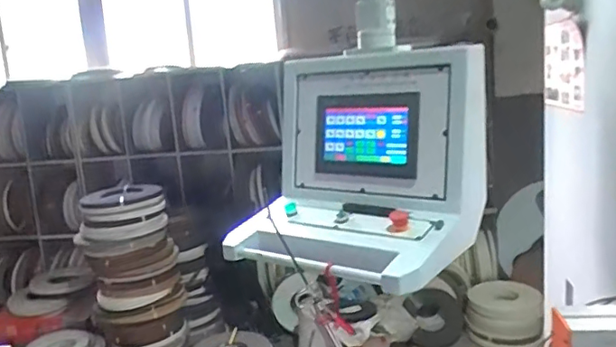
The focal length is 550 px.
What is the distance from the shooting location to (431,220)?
116.7cm

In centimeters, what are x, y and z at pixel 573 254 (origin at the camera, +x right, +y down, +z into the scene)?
(62.6, 19.1, 129.6)

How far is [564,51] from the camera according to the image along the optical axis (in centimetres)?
127.7

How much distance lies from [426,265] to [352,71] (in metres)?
0.54

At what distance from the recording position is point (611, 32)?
40.60 inches

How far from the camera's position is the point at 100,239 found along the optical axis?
259.0cm

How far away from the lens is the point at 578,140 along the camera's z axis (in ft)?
3.96

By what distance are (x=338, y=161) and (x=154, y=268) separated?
178.8cm

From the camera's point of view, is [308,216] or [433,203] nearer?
[433,203]

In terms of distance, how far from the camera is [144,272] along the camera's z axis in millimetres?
2740

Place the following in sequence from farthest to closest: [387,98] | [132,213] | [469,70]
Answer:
[132,213], [387,98], [469,70]

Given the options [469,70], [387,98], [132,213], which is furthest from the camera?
[132,213]

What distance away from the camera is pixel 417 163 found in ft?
4.05

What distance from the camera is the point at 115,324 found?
104.41 inches

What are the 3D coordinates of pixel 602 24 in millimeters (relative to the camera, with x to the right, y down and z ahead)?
(555, -281, 1037)

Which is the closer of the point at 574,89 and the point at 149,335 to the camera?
the point at 574,89

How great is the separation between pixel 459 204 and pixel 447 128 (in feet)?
0.55

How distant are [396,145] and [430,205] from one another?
16.1 cm

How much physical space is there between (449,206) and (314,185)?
1.177 feet

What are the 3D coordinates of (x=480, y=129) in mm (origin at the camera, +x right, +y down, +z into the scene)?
(379, -97, 1210)

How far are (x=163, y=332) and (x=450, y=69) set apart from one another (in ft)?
7.03

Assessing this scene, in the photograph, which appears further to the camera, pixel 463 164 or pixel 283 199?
pixel 283 199

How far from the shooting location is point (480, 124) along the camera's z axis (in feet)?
3.97
